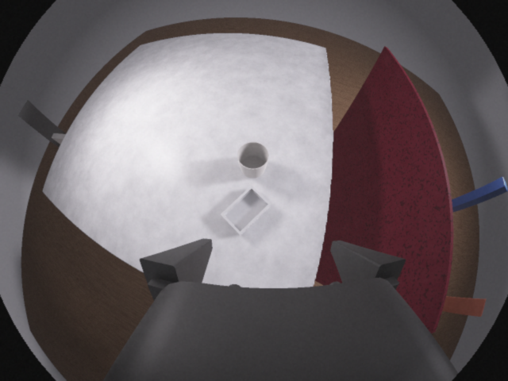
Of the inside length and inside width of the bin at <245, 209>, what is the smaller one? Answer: 5 centimeters
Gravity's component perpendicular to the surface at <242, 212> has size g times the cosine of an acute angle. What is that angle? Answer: 0 deg
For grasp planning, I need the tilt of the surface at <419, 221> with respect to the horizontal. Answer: 90 deg
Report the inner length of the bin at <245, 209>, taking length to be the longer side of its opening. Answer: 9 centimeters
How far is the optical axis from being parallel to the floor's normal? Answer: 18 deg
